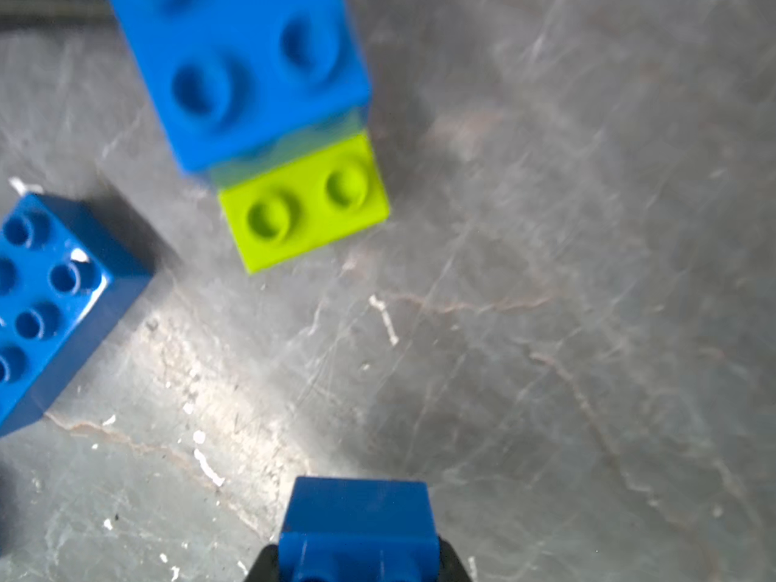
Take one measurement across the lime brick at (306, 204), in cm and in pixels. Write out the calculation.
Physical size ≈ 3.1 cm
Endpoints: (233, 235), (378, 174)
Apparent size = √((378 − 233)² + (235 − 174)²) = 157 px
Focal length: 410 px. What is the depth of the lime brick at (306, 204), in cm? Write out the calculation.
Distance from the camera = focal length × physical size / apparent size = 410 × 3.1 / 157 = 8.1 cm
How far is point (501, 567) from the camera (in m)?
0.132
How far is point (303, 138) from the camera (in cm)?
6.8
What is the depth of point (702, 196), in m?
0.114
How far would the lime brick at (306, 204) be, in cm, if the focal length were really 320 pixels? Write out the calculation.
Distance from the camera = focal length × physical size / apparent size = 320 × 3.1 / 157 = 6.3 cm
